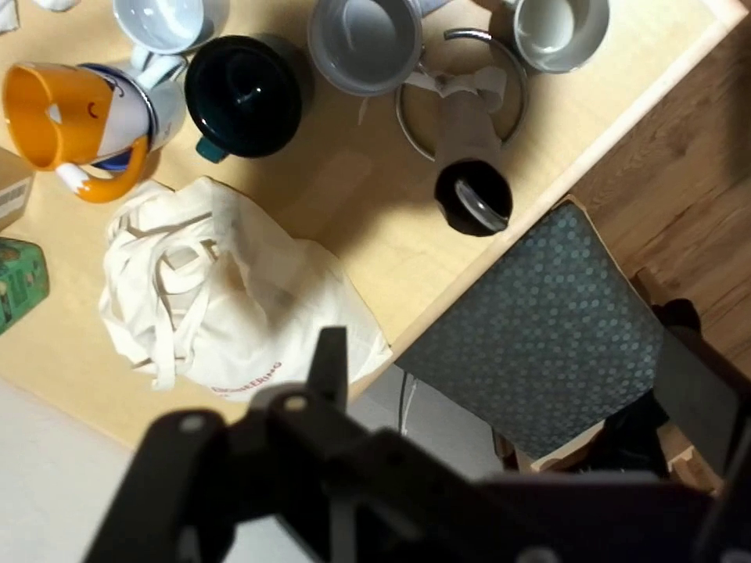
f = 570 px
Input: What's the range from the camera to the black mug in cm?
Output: 53.5cm
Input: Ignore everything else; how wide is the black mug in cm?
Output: 10.2cm
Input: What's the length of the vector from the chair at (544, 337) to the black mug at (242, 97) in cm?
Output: 70.3cm
